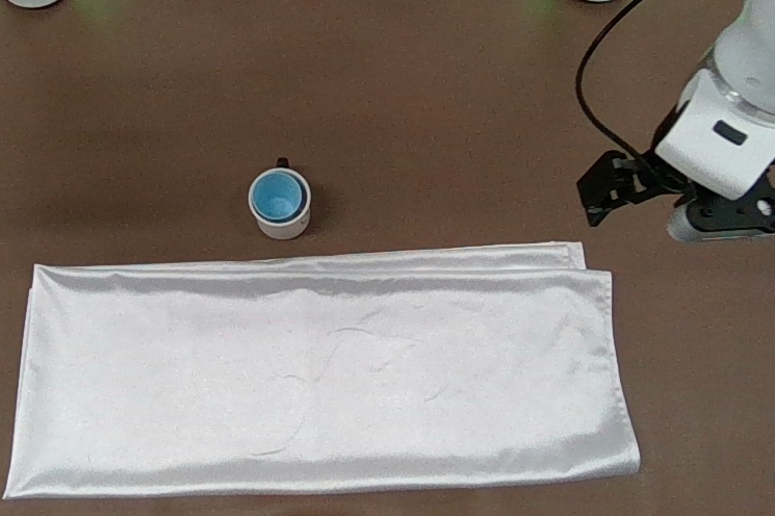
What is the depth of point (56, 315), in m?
1.07
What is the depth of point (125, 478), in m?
0.99
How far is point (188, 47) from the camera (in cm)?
124.4
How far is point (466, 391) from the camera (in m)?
1.02
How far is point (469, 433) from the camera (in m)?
1.00
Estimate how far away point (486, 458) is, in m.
0.99
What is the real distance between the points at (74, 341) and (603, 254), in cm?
84.4
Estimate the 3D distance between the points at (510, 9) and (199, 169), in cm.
63.8
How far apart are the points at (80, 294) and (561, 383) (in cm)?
74.8
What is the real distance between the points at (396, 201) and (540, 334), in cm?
30.5
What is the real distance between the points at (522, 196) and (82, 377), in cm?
75.6
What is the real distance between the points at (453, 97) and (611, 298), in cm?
42.1
